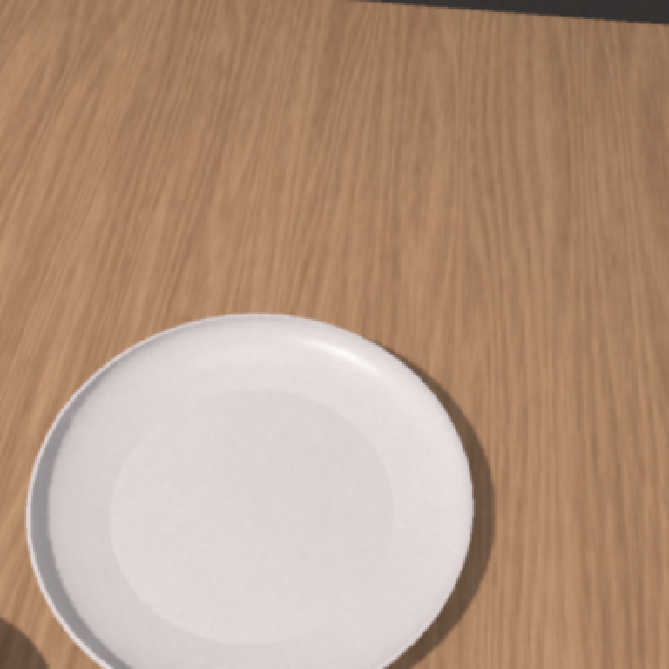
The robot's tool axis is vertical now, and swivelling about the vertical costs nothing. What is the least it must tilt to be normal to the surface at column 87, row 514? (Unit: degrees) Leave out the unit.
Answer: 14
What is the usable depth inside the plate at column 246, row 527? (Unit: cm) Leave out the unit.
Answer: 1.8
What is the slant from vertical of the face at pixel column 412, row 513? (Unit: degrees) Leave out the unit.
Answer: 76
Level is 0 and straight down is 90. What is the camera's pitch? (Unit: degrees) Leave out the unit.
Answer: 52
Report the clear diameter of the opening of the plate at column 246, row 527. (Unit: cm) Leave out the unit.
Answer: 18.7
